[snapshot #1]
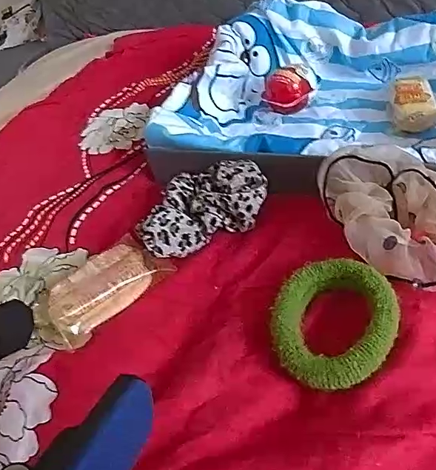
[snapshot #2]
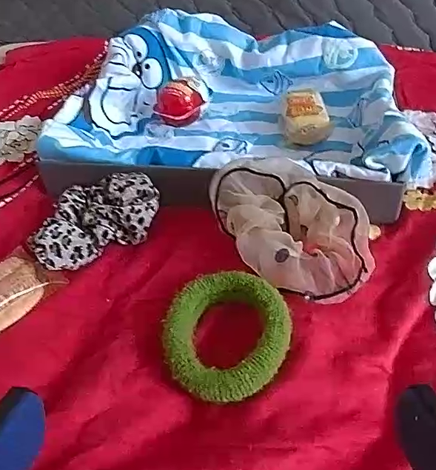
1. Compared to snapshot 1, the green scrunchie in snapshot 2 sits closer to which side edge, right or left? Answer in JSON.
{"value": "left"}
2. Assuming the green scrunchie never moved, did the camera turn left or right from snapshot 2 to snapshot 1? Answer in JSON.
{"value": "left"}
